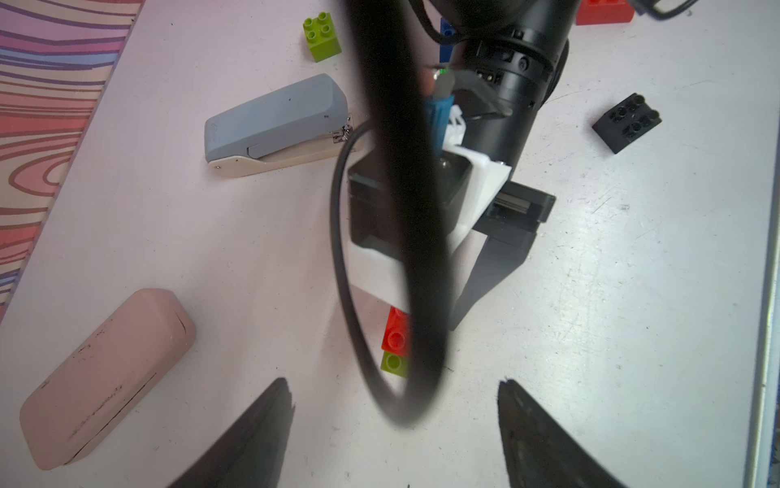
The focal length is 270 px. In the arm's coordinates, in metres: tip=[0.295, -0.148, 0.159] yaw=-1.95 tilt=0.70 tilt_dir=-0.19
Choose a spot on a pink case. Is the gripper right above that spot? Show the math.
Pink case: at (106, 380)
Going straight down, the gripper lands at: (417, 340)
Error right in the picture ≈ -0.275 m
Error up in the picture ≈ -0.031 m
Picture right, in the arm's axes = (cos(yaw), sin(yaw)) = (cos(-1.95), sin(-1.95)) = (-0.370, -0.929)
Picture up, in the arm's axes = (-sin(yaw), cos(yaw)) = (0.929, -0.370)
Move = error right × picture right + error up × picture up = -0.275 × (-0.370, -0.929) + (-0.031) × (0.929, -0.370) = (0.073, 0.267) m
Target = tip + move = (0.295, -0.148) + (0.073, 0.267) = (0.368, 0.119) m
Distance to move = √(0.073² + 0.267²) = 0.277 m
Lined up (within 0.02 m)? 0.277 ≥ 0.02, so no
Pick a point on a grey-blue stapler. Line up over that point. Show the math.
Grey-blue stapler: at (274, 122)
Going straight down, the gripper lands at: (417, 340)
Error right in the picture ≈ -0.111 m
Error up in the picture ≈ 0.171 m
Picture right, in the arm's axes = (cos(yaw), sin(yaw)) = (cos(-1.95), sin(-1.95)) = (-0.370, -0.929)
Picture up, in the arm's axes = (-sin(yaw), cos(yaw)) = (0.929, -0.370)
Move = error right × picture right + error up × picture up = -0.111 × (-0.370, -0.929) + 0.171 × (0.929, -0.370) = (0.200, 0.040) m
Target = tip + move = (0.295, -0.148) + (0.200, 0.040) = (0.495, -0.108) m
Distance to move = √(0.200² + 0.040²) = 0.204 m
Already lined up (within 0.02 m)? 0.204 ≥ 0.02, so no
